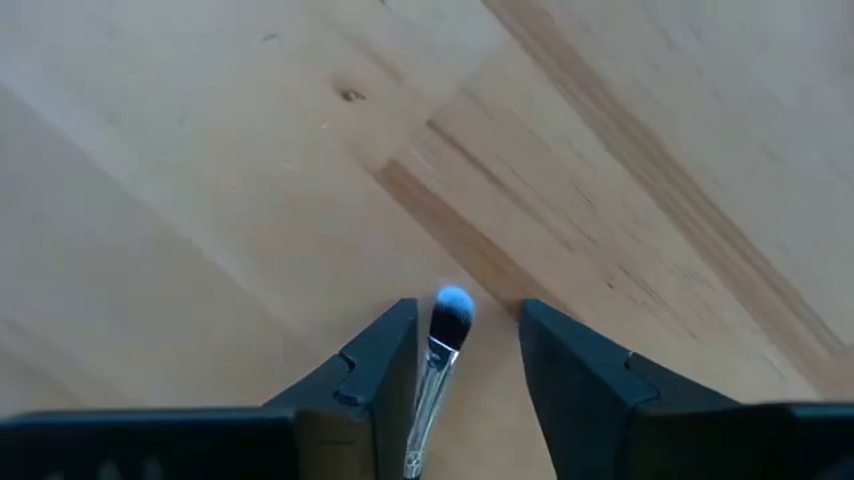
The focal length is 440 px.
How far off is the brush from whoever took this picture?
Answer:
0.10 metres
